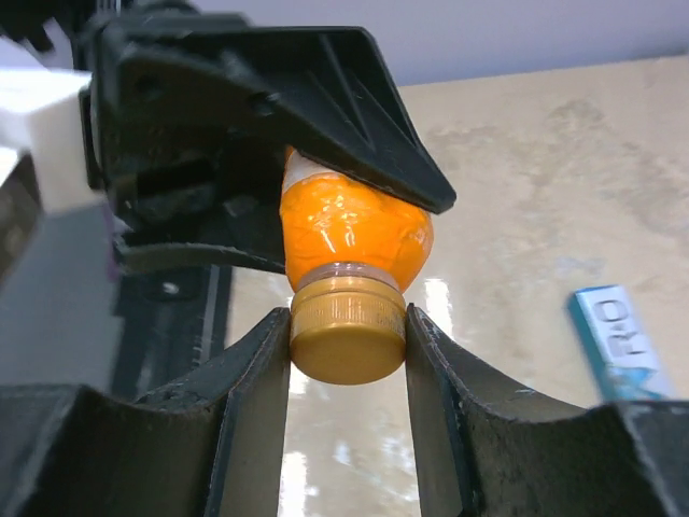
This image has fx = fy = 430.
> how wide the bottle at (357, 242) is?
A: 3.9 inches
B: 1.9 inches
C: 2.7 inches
B
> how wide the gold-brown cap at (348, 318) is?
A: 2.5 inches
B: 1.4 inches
B
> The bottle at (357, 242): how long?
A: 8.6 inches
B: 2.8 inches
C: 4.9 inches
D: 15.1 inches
B
